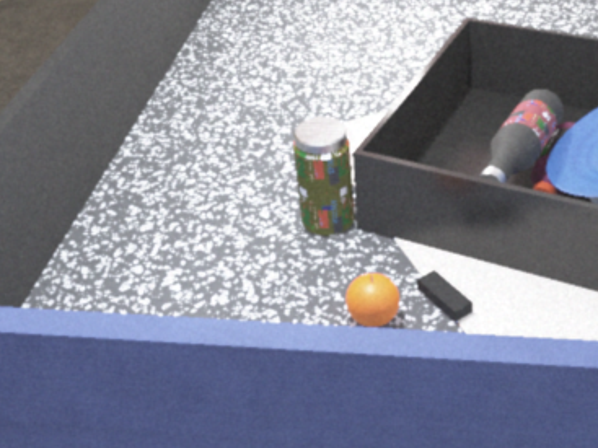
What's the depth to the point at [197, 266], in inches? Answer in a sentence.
I'd say 42.1 inches.

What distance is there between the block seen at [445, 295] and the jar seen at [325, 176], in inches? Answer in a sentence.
My estimate is 8.1 inches.

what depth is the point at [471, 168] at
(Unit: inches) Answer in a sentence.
The camera is 46.2 inches from the point at [471, 168].

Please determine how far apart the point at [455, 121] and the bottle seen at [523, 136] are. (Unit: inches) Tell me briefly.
Approximately 9.4 inches.

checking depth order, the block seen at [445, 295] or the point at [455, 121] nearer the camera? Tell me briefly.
The block seen at [445, 295].

